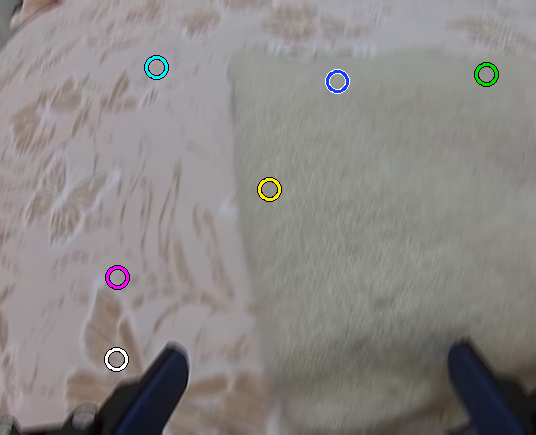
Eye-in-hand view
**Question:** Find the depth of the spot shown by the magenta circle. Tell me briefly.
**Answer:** Close to 211mm.

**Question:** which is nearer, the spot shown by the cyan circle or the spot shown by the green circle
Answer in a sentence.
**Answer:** The closer one is the spot shown by the green circle.

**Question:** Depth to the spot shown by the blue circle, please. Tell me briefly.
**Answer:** Roughly 180mm.

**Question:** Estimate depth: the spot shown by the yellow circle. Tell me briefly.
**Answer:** 155mm or so.

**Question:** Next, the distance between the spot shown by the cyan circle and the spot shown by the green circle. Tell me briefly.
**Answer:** About 331mm apart.

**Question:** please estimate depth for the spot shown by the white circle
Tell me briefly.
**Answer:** Approximately 182mm.

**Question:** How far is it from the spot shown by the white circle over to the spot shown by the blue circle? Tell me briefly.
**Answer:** Roughly 213mm.

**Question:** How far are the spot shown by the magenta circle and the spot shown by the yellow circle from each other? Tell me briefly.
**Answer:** Around 130mm.

